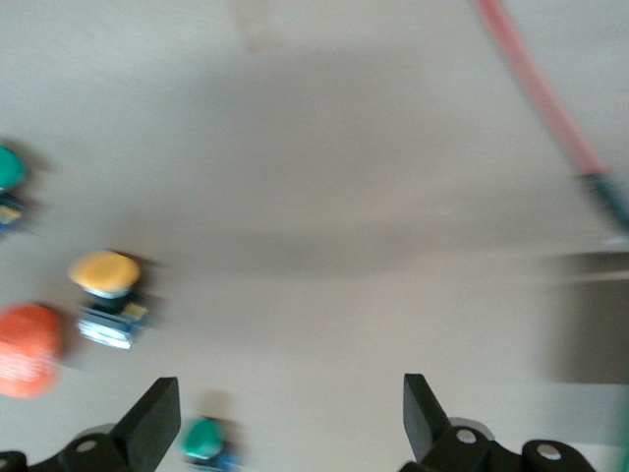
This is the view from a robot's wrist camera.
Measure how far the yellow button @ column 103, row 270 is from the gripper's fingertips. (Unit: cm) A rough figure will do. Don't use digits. Twenty centimetres.
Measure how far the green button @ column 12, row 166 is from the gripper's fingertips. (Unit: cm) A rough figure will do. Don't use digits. Twenty-five centimetres.
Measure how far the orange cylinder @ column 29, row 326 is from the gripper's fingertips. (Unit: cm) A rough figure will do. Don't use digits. Thirty centimetres.
